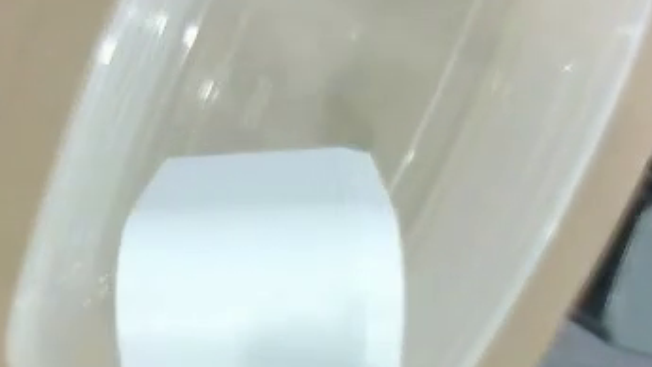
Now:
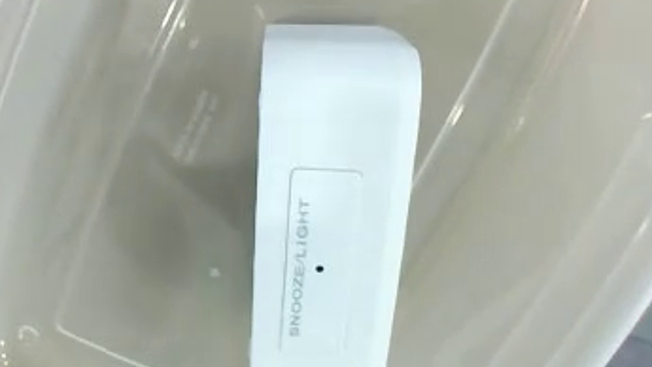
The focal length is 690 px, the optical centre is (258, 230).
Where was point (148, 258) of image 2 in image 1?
hidden
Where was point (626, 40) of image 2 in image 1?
[554, 22]
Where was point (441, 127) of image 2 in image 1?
[431, 100]
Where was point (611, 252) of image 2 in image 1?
[553, 158]
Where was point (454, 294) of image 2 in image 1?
[450, 221]
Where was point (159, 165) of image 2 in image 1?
[229, 133]
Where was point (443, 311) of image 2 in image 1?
[442, 235]
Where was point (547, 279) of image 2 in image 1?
[512, 189]
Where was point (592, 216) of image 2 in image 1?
[539, 140]
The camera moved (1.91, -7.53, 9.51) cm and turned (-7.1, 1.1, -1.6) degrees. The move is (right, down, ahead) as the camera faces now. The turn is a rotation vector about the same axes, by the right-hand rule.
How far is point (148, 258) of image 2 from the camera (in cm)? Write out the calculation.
Match in image 1: hidden, so can't triangulate
Estimated depth ~ 29.4 cm
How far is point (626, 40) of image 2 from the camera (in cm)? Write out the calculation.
Match in image 1: (554, 22)
Lens distortion: too large to triangulate
Estimated depth ~ 21.9 cm
